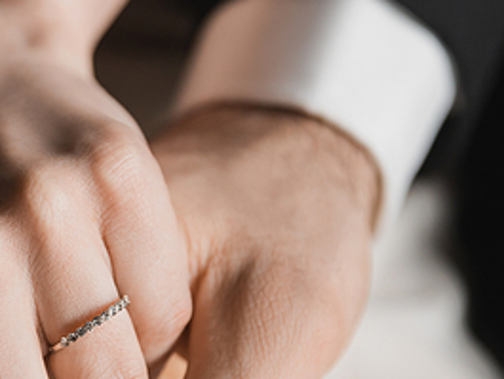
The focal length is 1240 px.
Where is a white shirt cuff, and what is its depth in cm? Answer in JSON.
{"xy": [331, 69], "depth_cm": 34.1}
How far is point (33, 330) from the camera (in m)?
0.278
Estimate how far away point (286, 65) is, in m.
0.346
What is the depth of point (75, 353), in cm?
27.9
